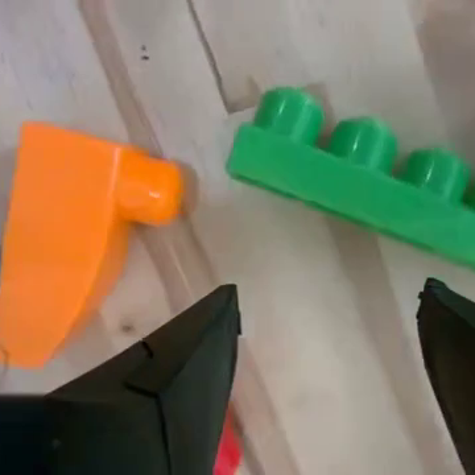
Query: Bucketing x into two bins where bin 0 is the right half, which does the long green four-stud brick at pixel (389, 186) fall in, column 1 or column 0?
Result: Column 0.
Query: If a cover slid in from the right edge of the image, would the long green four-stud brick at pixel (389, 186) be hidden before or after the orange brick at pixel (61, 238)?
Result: Before.
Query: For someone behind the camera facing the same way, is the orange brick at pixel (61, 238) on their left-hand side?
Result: Yes.
